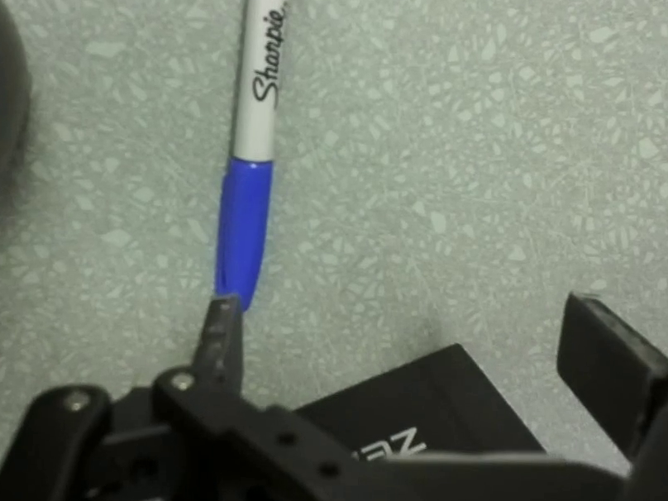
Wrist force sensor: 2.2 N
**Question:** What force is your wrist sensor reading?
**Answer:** My wrist force sensor reads 2.2 N.

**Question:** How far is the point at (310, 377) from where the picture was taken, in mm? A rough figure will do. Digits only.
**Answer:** 218

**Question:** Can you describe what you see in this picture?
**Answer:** A Sharpie marker with a blue cap and a black object with light lettering lie on a speckled grey-green surface, with the dark fingers of a gripper at the bottom and right.

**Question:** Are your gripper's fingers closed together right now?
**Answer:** No, they're apart.

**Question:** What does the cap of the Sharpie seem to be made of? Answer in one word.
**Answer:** Plastic

